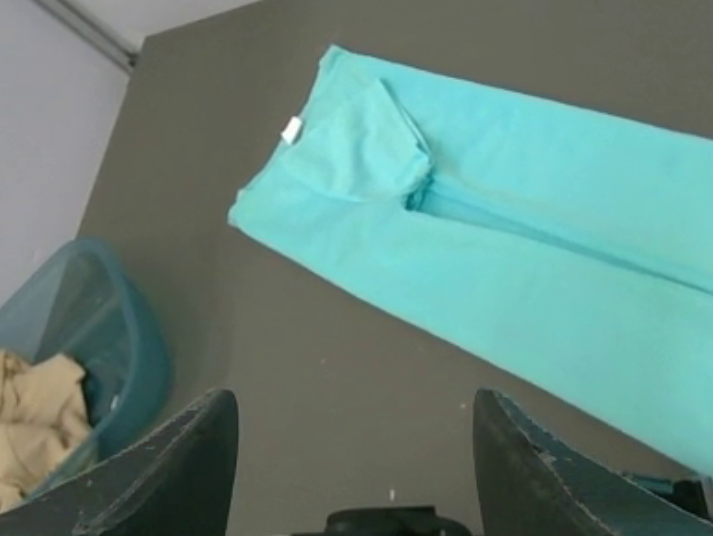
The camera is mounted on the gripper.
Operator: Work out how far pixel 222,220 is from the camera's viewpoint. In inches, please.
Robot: About 32.0in.
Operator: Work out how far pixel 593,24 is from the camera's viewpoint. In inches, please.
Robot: About 25.3in.
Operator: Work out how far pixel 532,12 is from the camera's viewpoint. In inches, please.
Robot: About 27.1in.
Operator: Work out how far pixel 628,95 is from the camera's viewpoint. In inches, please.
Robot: About 23.4in.
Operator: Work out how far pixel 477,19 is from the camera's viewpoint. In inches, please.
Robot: About 28.5in.
